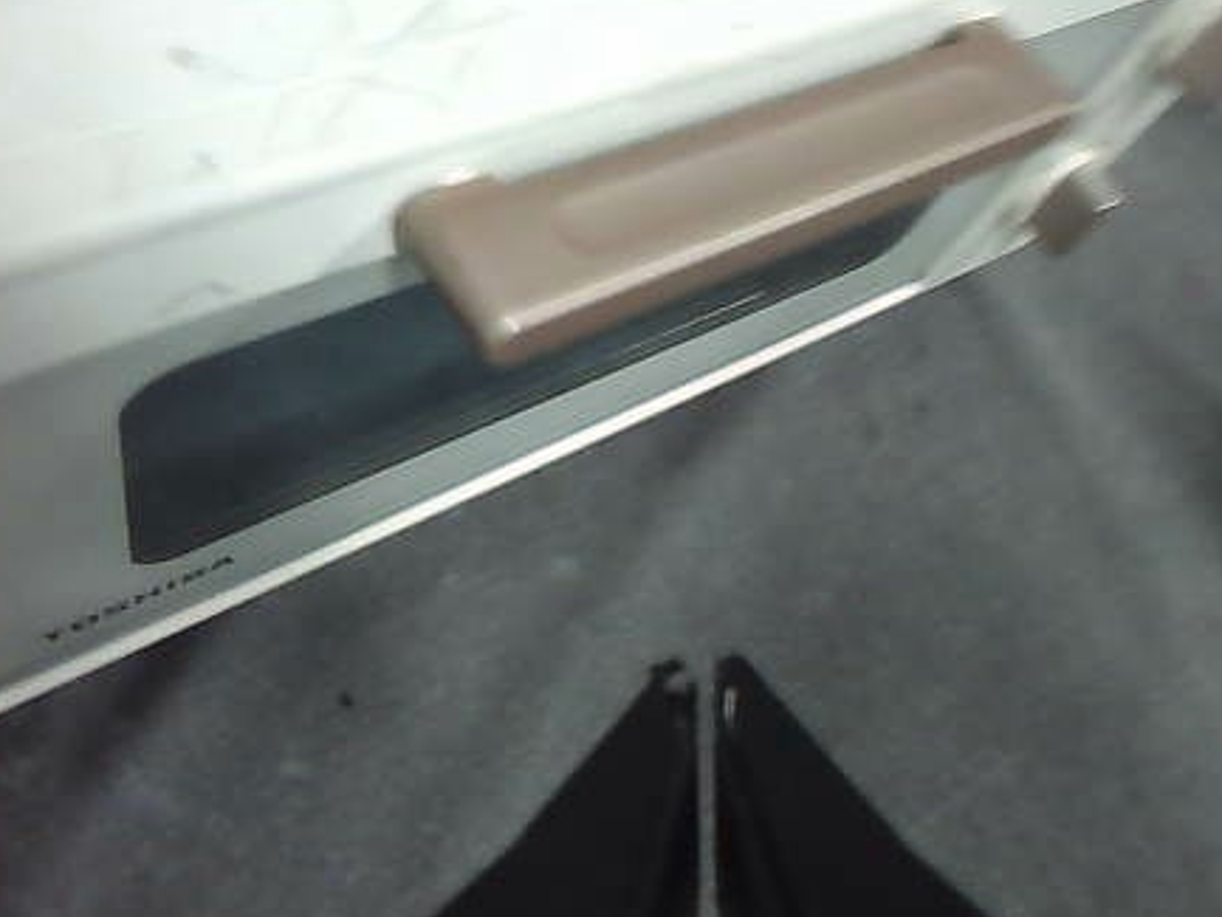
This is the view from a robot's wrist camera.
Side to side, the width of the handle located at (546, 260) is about 1.0 inches.
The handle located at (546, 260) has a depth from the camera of 7.5 inches.
